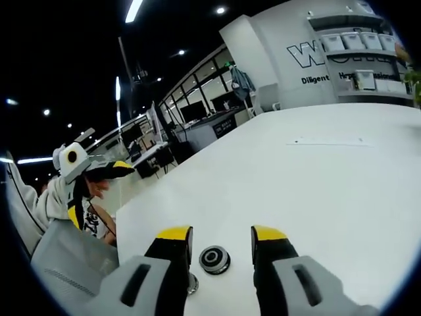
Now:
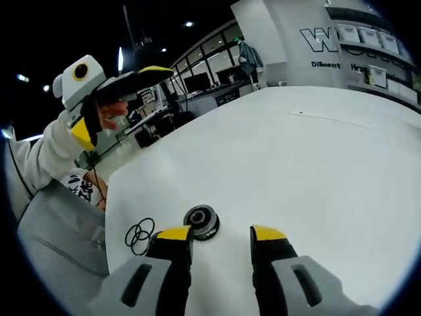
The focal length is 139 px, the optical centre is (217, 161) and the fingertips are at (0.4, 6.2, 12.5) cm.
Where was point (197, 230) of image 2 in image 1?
[210, 267]
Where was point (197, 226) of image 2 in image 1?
[210, 264]
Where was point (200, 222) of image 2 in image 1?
[214, 260]
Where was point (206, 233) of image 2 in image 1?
[219, 269]
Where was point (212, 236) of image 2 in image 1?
[224, 271]
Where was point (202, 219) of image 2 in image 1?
[215, 258]
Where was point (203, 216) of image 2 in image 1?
[216, 256]
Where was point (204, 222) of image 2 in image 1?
[217, 261]
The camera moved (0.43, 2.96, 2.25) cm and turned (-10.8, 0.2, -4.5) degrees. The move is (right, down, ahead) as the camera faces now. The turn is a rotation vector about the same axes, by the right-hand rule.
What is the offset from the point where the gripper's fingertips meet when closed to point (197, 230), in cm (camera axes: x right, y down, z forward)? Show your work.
In image 1: (210, 267)
Lens distortion: too large to triangulate
Depth ≈ 13.8 cm
Right of the camera ≈ -2.2 cm
Down from the camera ≈ 7.5 cm
Offset = (right, down, depth) − fingertips = (-2.2, 7.5, 13.8) − (0.4, 6.2, 12.5) = (-2.6, 1.3, 1.3) cm
Between the fingers? maybe
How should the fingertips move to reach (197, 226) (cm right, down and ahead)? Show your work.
In image 1: (210, 264)
Lens distortion: too large to triangulate
Depth ≈ 14.0 cm
Right of the camera ≈ -2.3 cm
Down from the camera ≈ 7.2 cm
Offset = (right, down, depth) − fingertips = (-2.3, 7.2, 14.0) − (0.4, 6.2, 12.5) = (-2.7, 1.0, 1.5) cm
Between the fingers? maybe
